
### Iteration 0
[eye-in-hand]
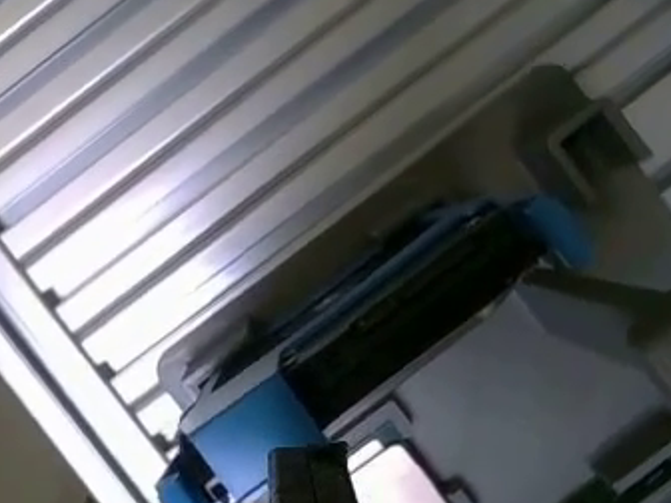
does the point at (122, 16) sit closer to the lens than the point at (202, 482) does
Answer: No.
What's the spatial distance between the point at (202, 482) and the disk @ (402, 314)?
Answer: 6.3 centimeters.
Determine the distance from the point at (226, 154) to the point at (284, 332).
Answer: 8.2 centimeters.
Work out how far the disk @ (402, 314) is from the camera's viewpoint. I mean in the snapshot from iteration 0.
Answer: 19.3 centimeters.
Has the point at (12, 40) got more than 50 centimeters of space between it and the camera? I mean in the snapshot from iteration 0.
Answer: No.

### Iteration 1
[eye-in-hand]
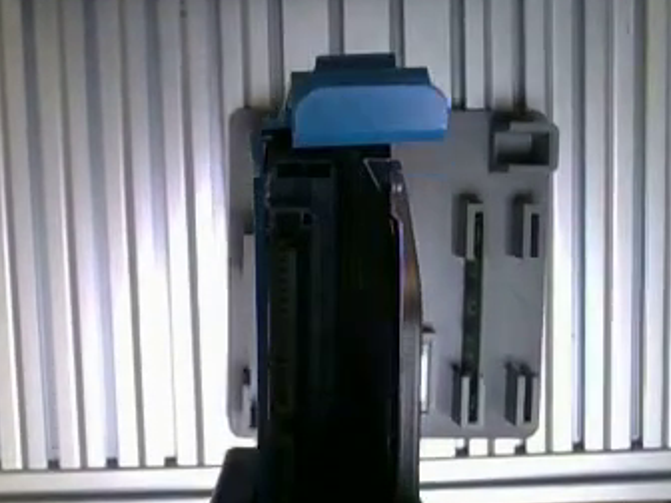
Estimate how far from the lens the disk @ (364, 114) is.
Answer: 12.0 centimeters.
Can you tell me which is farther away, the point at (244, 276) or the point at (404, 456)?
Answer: The point at (244, 276).
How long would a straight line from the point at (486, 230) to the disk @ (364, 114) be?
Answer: 42.5 centimeters.

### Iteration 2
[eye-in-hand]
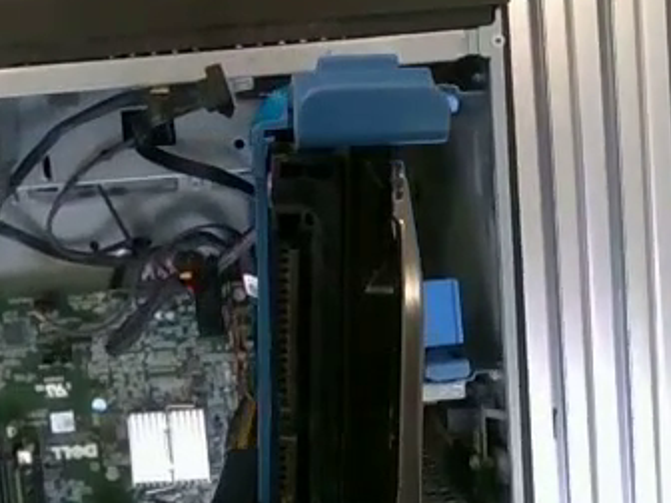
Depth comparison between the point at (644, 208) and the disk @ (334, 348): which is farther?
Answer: The point at (644, 208).
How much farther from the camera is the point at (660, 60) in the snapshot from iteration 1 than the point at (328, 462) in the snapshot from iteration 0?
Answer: 40.2 centimeters.
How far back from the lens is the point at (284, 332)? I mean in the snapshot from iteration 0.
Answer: 33.2 centimeters.
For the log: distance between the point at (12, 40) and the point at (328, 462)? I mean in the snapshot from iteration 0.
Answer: 26.7 centimeters.
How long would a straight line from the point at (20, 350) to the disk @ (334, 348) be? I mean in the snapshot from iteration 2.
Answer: 36.7 centimeters.
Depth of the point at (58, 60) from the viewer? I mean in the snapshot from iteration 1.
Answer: 49.8 centimeters.
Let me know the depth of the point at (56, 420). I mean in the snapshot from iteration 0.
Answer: 33.9 centimeters.
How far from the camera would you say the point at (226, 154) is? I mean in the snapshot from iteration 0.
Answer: 34.4 centimeters.
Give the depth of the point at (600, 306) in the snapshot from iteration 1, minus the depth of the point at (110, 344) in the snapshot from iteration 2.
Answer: 13.7 centimeters.
